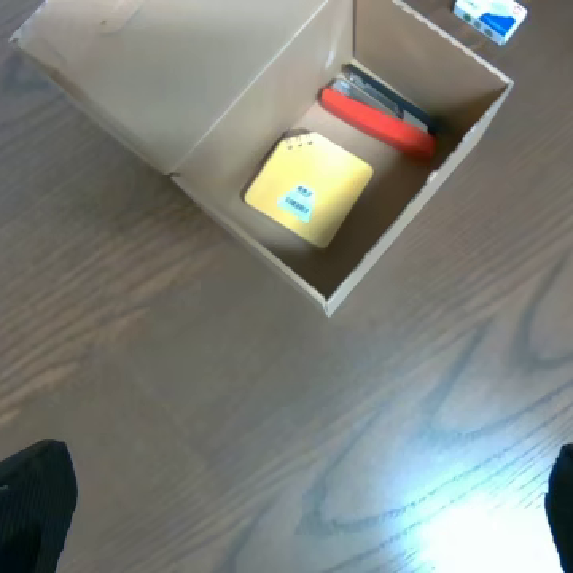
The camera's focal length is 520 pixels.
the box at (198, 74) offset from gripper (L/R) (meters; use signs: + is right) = -0.075
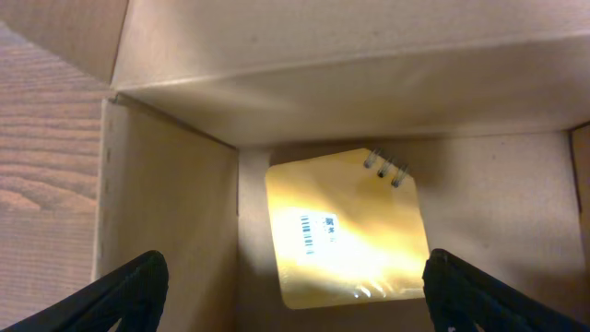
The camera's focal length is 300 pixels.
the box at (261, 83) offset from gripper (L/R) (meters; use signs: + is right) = -0.010
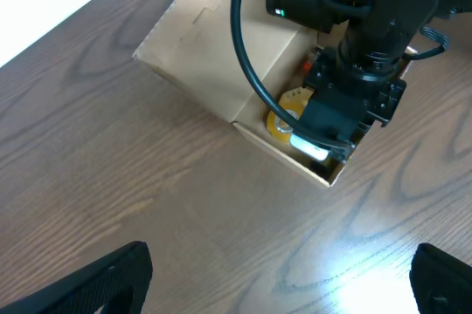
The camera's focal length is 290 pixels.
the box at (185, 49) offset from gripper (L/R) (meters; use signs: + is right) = -0.119
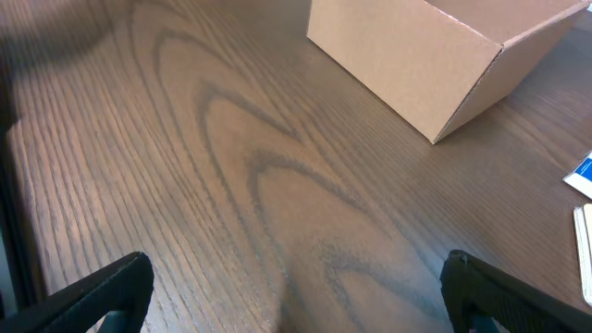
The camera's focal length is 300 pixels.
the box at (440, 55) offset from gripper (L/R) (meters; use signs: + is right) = 0.111
